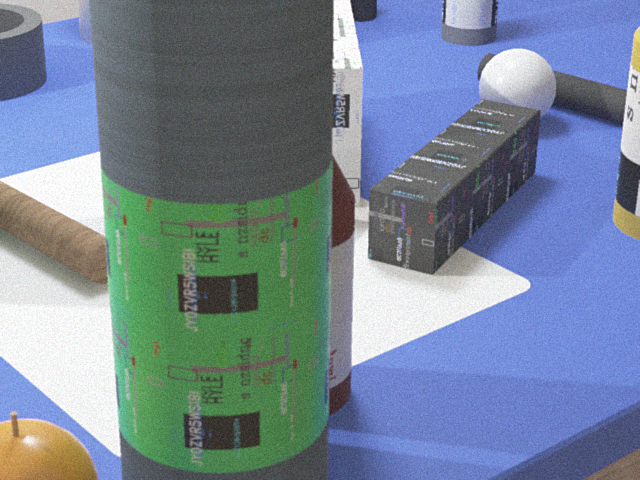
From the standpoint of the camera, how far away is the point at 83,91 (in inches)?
40.22

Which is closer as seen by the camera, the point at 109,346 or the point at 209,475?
the point at 209,475

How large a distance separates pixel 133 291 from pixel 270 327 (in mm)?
53

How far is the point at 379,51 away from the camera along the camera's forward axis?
3.660 ft

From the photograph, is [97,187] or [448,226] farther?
[97,187]

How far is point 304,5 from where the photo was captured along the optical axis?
0.45 meters

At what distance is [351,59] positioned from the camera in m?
0.81

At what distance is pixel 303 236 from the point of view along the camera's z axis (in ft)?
1.61

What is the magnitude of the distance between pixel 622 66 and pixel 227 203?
690 millimetres

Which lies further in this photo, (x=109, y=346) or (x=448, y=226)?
(x=448, y=226)

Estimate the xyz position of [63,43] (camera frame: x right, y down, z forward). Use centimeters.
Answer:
(-21.7, -16.6, 112.7)

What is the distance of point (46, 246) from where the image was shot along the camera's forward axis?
754 mm

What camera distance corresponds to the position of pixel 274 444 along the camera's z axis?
0.52 metres

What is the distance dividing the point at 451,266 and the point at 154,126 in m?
0.34

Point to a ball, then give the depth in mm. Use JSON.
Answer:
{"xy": [519, 80], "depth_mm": 930}

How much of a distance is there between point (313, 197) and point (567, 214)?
1.232 feet

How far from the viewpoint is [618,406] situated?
2.086 ft

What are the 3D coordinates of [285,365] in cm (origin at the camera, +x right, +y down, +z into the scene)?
(-1.3, 4.8, 50.7)
